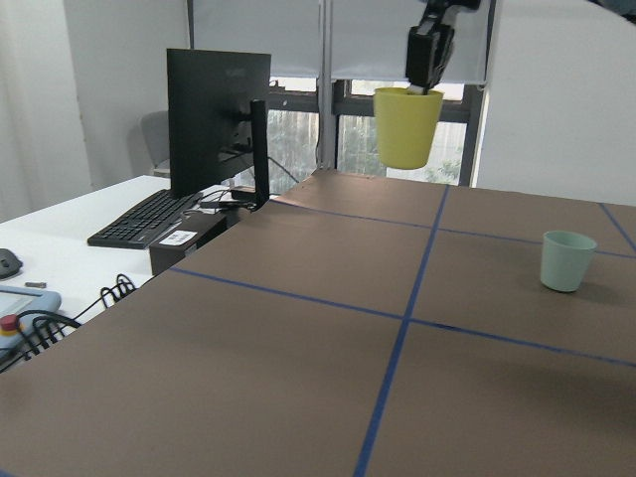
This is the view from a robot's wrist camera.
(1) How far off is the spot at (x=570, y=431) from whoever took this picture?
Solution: 472 mm
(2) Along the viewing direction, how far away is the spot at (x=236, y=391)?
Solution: 508 mm
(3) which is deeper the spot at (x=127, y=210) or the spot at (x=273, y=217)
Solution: the spot at (x=127, y=210)
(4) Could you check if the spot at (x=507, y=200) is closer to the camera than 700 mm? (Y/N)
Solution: N
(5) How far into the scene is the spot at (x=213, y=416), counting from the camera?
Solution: 471 mm
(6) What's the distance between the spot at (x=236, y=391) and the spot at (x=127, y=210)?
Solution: 981 mm
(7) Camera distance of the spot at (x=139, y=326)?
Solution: 616 mm
